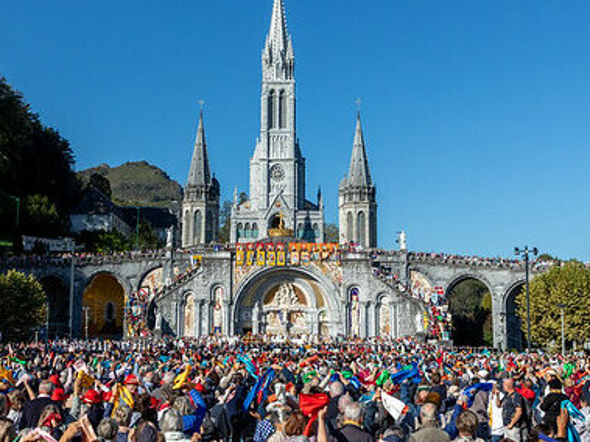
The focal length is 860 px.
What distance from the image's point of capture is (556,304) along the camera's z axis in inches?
2014

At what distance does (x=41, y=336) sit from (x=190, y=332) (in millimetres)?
11148

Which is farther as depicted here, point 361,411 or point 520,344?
point 520,344

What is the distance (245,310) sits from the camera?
202 feet

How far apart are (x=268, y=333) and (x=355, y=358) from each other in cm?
3148

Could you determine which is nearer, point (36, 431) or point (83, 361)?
point (36, 431)

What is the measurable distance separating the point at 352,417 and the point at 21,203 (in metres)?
70.7

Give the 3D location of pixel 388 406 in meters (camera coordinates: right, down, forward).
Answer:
(1.23, 2.46, 11.52)

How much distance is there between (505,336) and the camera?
65.6 meters

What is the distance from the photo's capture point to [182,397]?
9413 millimetres

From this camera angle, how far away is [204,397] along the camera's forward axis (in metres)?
13.6

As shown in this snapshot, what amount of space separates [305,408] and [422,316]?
4867cm

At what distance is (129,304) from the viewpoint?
6544 centimetres

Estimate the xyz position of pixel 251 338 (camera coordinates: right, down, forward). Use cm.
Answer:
(-296, 786, 5760)

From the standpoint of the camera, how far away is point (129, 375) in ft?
50.5

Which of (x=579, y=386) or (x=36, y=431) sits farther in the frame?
(x=579, y=386)

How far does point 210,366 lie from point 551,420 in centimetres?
1172

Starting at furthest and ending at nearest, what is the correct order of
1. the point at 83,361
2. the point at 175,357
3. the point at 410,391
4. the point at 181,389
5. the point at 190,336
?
the point at 190,336, the point at 175,357, the point at 83,361, the point at 410,391, the point at 181,389

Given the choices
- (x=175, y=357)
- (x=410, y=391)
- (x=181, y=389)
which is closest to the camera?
(x=181, y=389)

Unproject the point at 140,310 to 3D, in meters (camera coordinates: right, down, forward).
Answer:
(-11.45, 6.63, 63.17)

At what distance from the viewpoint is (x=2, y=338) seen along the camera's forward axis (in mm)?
47167

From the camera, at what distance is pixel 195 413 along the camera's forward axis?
10275mm

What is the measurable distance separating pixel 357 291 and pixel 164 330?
45.4ft
